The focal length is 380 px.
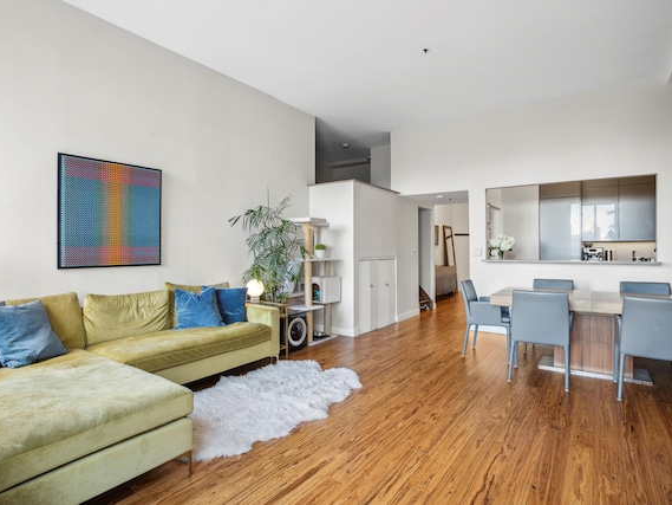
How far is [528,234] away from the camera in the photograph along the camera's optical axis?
6720mm

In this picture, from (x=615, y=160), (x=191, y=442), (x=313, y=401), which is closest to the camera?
(x=191, y=442)

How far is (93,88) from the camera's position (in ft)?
11.6

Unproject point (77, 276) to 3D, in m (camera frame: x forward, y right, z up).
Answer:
(3.39, -2.32, -0.21)

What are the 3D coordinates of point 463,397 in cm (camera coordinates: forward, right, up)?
(319, 107, -122)

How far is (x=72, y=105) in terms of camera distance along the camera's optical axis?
133 inches

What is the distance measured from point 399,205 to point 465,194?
1144 mm

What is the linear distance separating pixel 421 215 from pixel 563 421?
5.86 m

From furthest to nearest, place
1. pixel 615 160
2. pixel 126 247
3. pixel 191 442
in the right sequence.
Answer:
pixel 615 160 > pixel 126 247 > pixel 191 442

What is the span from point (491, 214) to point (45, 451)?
253 inches

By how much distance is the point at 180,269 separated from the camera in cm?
423

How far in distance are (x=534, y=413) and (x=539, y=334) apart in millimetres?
815

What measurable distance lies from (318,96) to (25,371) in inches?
179

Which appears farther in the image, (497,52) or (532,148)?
(532,148)

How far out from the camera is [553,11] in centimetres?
346

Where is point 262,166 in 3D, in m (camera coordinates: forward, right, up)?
(5.26, -1.02, 1.20)

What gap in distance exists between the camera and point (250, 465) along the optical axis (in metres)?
2.20

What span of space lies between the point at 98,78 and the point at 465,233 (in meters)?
10.5

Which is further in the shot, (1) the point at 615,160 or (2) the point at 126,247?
(1) the point at 615,160

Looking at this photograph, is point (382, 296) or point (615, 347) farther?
point (382, 296)

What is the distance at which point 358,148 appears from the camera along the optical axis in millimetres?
8049

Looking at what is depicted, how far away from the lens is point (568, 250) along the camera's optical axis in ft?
21.3

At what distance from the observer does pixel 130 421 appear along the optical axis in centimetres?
191
